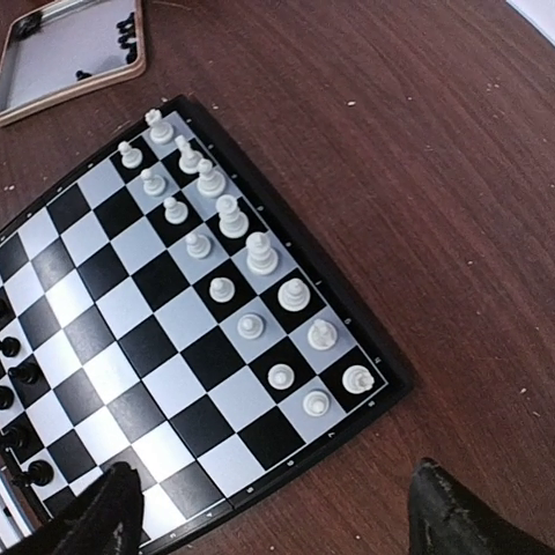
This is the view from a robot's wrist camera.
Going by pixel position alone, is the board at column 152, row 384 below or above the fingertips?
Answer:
In the frame, the board at column 152, row 384 is above the fingertips.
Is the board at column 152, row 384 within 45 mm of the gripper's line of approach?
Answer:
no
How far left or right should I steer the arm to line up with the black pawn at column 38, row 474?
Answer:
In the left-right direction, the black pawn at column 38, row 474 is displaced from the claw by 165 mm to the left.
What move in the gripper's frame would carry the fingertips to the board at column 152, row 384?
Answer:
Using the gripper's own axes, the move from the fingertips to the board at column 152, row 384 is 77 mm to the left, 75 mm down and 130 mm forward.
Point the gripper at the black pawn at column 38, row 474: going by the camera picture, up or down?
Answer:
In the camera picture, the vertical way to aim at the black pawn at column 38, row 474 is down.
